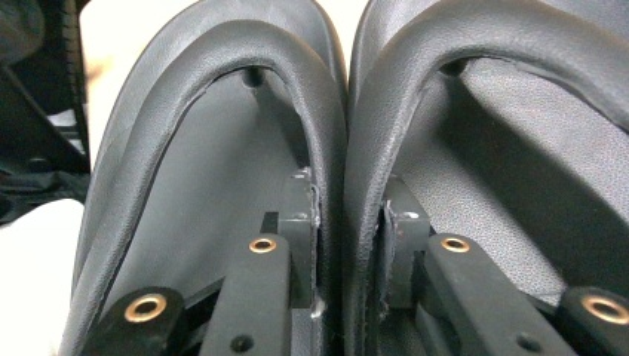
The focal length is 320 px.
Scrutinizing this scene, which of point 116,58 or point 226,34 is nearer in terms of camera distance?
point 226,34

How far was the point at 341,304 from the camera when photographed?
0.09m

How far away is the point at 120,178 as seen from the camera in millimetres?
99

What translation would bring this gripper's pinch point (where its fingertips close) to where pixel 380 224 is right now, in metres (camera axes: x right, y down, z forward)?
(0.008, 0.006, -0.029)

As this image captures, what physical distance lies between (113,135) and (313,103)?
0.16 meters

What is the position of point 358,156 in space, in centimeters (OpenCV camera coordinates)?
(1.2, -0.6, 8.6)

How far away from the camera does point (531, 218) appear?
0.10 metres

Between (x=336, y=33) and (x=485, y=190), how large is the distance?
0.350 ft

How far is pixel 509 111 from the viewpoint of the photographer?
120 millimetres

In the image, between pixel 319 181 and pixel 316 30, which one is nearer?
pixel 319 181

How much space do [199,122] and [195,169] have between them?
0.092ft

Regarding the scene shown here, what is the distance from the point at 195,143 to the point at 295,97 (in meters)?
0.08

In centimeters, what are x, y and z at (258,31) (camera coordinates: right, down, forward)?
(-1.6, -4.4, 9.6)

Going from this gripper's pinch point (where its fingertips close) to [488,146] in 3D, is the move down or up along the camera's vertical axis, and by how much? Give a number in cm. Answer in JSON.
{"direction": "up", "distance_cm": 1.8}

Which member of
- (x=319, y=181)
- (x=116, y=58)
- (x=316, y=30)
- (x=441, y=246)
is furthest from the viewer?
(x=116, y=58)

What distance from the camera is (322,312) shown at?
0.08m

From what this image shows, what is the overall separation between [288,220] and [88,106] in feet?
1.02

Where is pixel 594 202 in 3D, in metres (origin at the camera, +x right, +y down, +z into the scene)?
(0.081, 0.007, 0.092)

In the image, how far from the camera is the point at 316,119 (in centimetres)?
9.2

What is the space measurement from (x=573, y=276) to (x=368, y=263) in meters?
0.06

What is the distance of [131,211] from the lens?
100 millimetres

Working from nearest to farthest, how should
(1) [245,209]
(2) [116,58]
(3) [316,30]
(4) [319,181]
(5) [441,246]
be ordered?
(5) [441,246] < (4) [319,181] < (1) [245,209] < (3) [316,30] < (2) [116,58]

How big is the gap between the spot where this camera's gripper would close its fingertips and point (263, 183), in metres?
0.04

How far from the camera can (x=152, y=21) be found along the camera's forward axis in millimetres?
323

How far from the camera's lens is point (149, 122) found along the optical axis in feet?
0.31

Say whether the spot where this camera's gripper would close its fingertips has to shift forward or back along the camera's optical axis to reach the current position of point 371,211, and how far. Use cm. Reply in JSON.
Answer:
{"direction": "back", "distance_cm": 3.1}

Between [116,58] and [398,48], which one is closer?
[398,48]
